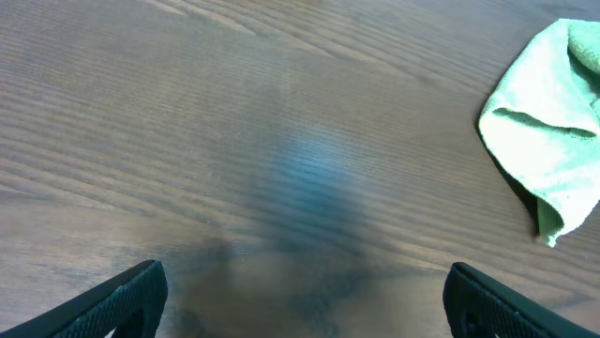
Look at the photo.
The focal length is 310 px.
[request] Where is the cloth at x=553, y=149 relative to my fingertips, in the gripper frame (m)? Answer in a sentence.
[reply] Measured from the fingertips in the end effector's frame, the cloth at x=553, y=149 lies 0.241m right, 0.038m down and 0.198m forward.
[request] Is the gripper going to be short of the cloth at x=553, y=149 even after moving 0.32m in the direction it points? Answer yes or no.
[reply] no
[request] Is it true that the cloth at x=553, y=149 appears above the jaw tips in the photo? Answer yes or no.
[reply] Yes.
